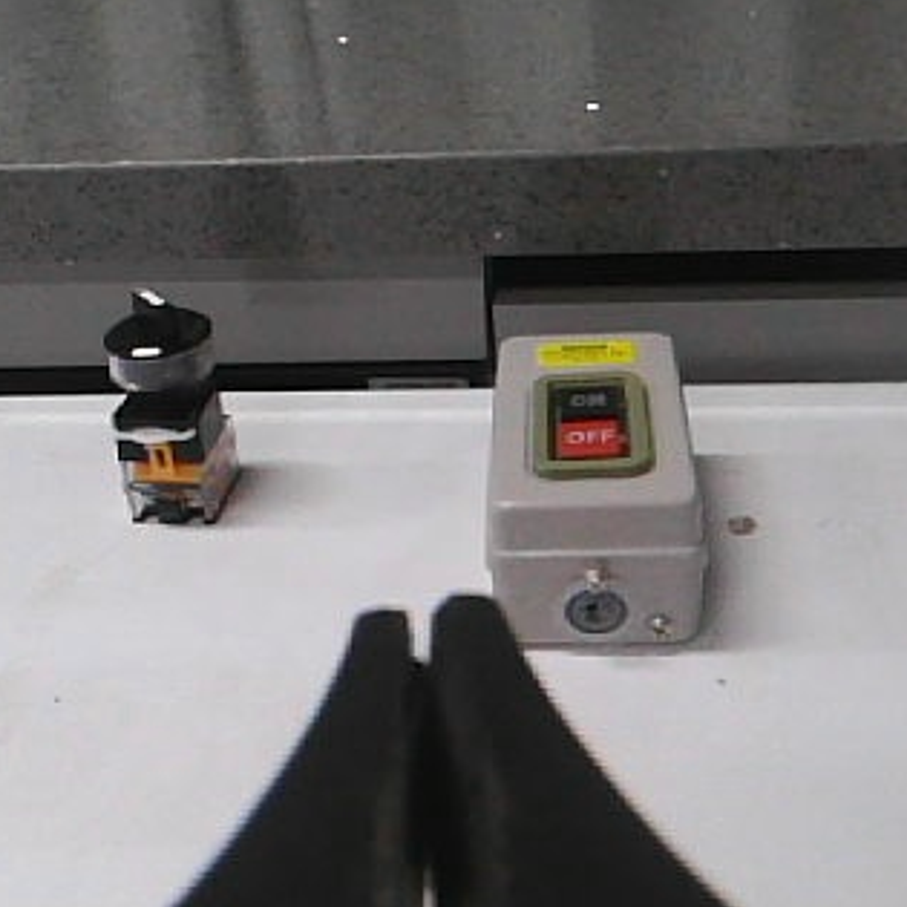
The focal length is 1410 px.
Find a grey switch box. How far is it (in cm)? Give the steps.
Position in the image: (591, 485)
Endpoints: (488, 490), (698, 490)
Size in pixels = 698 - 488 = 210 px
True size ~ 5.6 cm
Distance from the camera = focal length * true size / size in pixels = 1410 * 5.6 / 210 = 37.6 cm
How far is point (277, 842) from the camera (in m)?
0.078
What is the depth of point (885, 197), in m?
0.475
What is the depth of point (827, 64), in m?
0.555
